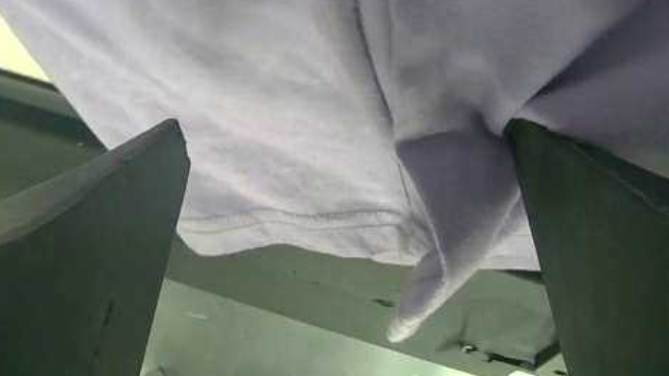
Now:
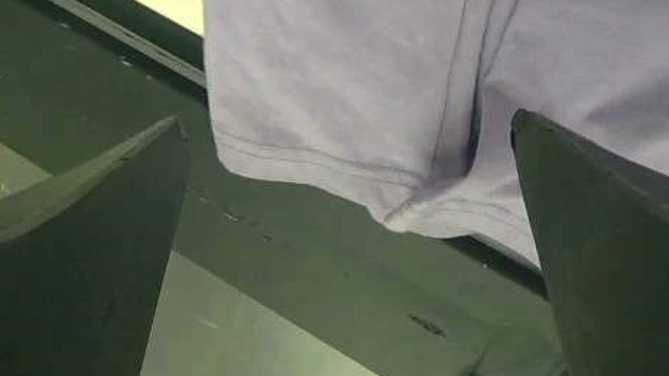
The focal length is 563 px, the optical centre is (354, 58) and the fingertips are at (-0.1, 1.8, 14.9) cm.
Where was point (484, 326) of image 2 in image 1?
[456, 302]
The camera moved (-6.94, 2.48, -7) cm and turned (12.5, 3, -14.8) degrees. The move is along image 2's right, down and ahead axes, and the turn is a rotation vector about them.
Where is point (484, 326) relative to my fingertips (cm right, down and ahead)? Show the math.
Match in image 1: (456, 302)
Lens distortion: small
Without the rotation = (456, 302) rotated by (-12.5, -3, 14.8) degrees = (347, 480)
Parallax in y = 480 − 326 = 154 px
Pixels from centre = 480 − 58 = 422 px
Depth = (focal length × move down − pixels from centre × move ahead) ÷ parallax = (563 × 2.48 − 422 × (-7)) ÷ 154 = (1396.24 − (-2954)) ÷ 154 = 4350.24 ÷ 154 = 28.2 cm
Right of the camera = (x − centre x) × depth ÷ focal length = (484 − 354) × 28.2 ÷ 563 = 6.5 cm
Down from the camera = (y − centre y) × depth ÷ focal length = (326 − 58) × 28.2 ÷ 563 = 13.4 cm
From the fingertips = (right, down, depth) − fingertips = (6.5, 13.4, 28.2) − (-0.1, 1.8, 14.9) = (6.6, 11.6, 13.3) cm
If I closed now, would that point be between the fingertips? no
